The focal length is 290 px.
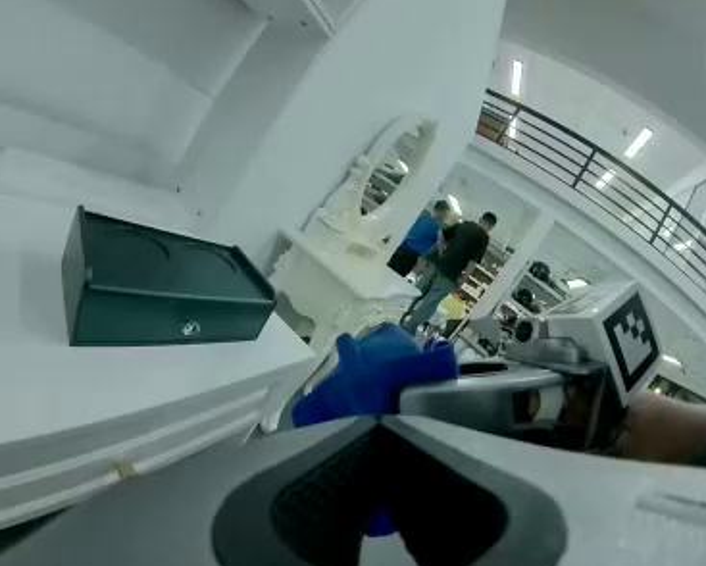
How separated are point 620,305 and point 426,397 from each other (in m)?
0.144

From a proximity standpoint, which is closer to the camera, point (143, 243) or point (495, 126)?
point (143, 243)

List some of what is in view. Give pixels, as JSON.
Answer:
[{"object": "distant figures", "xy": [447, 247]}]

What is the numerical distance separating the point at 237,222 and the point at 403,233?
4.945 feet

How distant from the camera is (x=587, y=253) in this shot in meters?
3.134

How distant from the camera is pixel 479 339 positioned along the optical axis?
132.89 inches

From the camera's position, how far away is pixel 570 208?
3017 mm

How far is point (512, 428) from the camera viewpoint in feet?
0.477

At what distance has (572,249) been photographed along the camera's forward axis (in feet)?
10.561

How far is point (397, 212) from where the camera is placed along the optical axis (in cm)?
178.9

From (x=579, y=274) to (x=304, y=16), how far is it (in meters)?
4.246

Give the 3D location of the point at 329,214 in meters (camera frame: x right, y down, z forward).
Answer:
(-0.105, -0.305, 1.276)

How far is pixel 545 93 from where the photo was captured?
145.59 inches

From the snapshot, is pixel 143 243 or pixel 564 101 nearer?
pixel 143 243

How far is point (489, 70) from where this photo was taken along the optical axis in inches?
61.50

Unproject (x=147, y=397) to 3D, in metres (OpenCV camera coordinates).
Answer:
(-0.195, 0.109, 0.237)

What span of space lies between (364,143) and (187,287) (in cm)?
109.1
